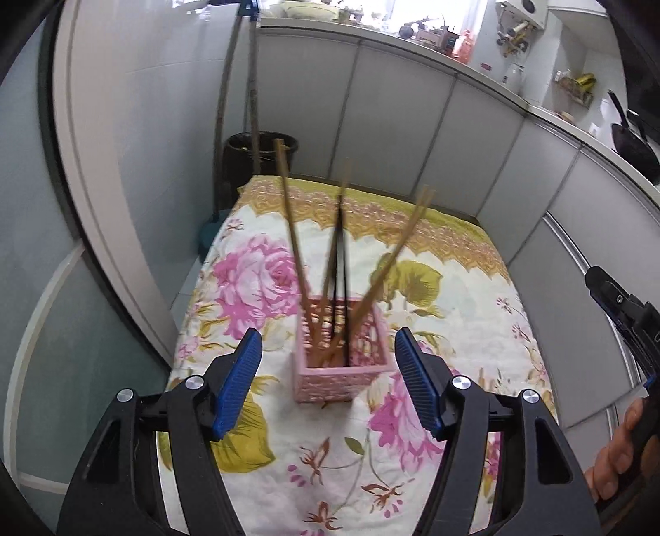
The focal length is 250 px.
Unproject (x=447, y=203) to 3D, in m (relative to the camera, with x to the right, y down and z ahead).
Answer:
(0.591, -0.336, 1.164)

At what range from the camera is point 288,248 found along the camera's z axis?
398 mm

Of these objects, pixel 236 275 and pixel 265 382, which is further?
pixel 236 275

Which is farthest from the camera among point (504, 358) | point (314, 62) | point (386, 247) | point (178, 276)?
point (314, 62)

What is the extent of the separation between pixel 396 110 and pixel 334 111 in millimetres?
251

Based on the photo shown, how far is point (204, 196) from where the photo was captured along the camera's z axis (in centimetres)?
72.4

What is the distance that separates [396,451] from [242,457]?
16.4 cm

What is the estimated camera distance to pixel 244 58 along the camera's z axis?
0.657m

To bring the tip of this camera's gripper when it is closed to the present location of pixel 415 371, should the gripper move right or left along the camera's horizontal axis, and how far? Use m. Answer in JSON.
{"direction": "right", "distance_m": 0.032}

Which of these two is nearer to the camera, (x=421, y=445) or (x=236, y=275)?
(x=421, y=445)

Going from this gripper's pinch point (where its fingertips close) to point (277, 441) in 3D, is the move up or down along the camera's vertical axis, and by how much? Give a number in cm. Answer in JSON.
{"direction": "down", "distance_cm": 13.9}

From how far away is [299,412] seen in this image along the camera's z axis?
0.241 meters

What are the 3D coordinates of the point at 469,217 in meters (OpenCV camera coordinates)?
(0.744, -0.281, 1.204)

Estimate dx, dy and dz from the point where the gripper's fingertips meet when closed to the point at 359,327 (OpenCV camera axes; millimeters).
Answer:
(28, 19, 105)

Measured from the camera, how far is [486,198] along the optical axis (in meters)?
1.108

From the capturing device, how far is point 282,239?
16.03 inches

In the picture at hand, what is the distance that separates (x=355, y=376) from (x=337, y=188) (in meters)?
0.446

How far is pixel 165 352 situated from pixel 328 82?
1001 millimetres

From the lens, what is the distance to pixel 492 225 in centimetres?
105.4

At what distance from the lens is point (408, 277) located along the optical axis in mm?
418

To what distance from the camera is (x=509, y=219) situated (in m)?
0.932

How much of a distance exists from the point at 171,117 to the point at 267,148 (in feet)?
1.700

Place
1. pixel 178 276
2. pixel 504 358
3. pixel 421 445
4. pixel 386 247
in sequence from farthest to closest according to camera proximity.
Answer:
pixel 178 276, pixel 386 247, pixel 504 358, pixel 421 445

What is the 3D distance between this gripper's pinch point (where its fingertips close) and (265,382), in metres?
0.169

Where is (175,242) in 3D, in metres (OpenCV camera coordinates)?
(-0.418, -0.075, 0.596)

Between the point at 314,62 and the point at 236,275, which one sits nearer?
the point at 236,275

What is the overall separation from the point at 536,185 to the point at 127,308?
4.219 feet
